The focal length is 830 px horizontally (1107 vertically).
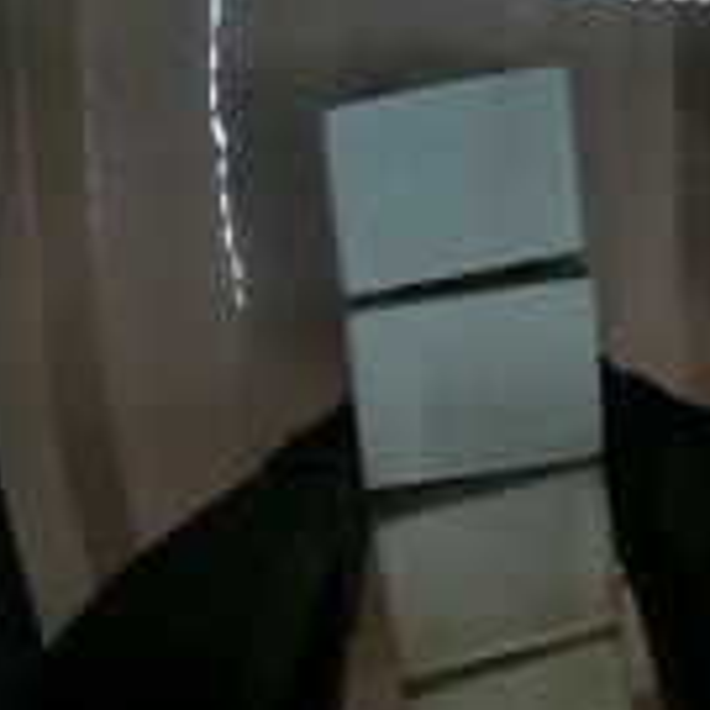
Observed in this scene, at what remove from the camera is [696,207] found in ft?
0.465

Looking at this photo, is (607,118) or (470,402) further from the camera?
(607,118)

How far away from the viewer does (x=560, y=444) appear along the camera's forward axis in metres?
0.116

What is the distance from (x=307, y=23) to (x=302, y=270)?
3.3cm

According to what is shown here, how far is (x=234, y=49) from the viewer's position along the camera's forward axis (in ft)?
0.479

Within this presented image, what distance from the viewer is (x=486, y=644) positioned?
122 millimetres

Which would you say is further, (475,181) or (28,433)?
(28,433)

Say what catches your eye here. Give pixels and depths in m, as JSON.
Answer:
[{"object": "beige tray", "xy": [107, 186], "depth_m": 0.154}, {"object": "white sushi roll", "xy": [465, 318], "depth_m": 0.113}]

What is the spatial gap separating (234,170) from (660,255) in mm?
78

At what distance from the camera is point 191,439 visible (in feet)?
0.530

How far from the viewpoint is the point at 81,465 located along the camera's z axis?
6.30 inches

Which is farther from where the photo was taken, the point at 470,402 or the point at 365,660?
the point at 365,660

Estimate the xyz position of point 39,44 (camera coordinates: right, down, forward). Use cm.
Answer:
(-5.3, -4.0, 14.5)

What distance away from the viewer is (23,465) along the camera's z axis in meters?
0.158

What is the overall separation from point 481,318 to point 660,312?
0.052 meters

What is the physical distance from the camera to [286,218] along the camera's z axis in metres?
0.151

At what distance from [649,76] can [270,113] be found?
67 millimetres

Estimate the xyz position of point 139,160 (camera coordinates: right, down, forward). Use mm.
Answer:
(-38, -26, 152)
